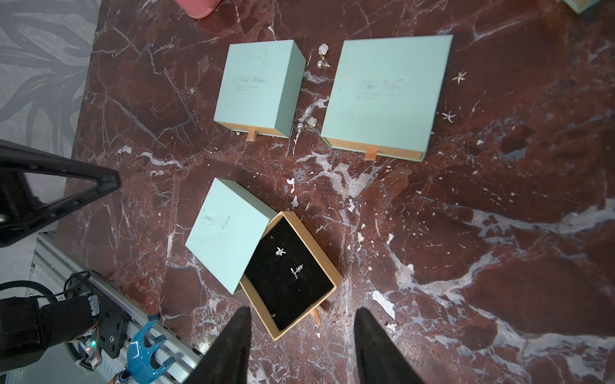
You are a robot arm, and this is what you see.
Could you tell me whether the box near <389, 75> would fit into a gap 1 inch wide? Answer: no
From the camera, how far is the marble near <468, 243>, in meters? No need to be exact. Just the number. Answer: 0.19
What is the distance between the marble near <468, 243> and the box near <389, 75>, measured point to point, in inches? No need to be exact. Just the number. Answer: 6
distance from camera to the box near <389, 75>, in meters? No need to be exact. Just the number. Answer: 0.19
